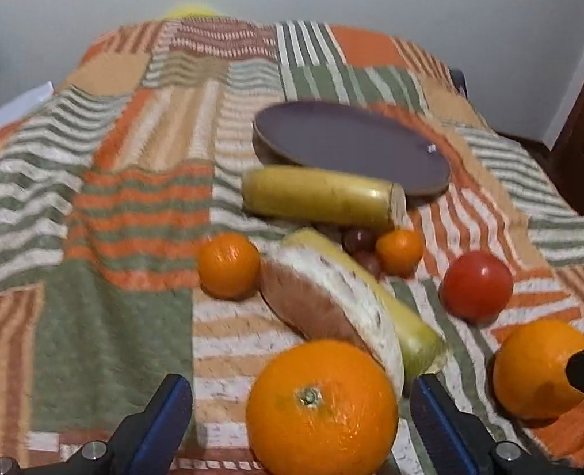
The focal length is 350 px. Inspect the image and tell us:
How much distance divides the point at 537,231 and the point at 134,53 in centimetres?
57.6

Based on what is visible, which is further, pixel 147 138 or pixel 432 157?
pixel 432 157

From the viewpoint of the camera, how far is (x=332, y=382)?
4.80 inches

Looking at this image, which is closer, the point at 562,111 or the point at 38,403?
the point at 38,403

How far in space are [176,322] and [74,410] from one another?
0.250 feet

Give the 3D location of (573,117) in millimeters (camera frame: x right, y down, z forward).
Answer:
(1678, -808, 1559)

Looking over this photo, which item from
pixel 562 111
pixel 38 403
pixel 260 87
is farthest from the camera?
pixel 562 111

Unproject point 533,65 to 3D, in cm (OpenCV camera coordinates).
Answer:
(128.6, -100.0, 144.1)

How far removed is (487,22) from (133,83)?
1635 millimetres

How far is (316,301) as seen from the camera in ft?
0.532

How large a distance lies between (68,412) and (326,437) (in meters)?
0.128

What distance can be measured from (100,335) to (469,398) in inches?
7.94

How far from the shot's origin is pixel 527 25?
1.261m

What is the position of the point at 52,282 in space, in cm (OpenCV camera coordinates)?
(-14.3, 2.2, 17.5)

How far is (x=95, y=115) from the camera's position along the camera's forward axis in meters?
0.340

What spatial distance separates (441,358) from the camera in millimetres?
155

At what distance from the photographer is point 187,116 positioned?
34.7 cm

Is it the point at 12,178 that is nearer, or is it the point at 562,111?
the point at 12,178

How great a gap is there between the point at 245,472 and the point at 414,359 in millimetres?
95

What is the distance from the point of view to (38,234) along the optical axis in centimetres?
20.4

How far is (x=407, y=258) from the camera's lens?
0.735 feet

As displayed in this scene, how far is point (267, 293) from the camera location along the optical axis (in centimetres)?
19.4

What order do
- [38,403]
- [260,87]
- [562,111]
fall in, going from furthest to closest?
[562,111] > [260,87] > [38,403]
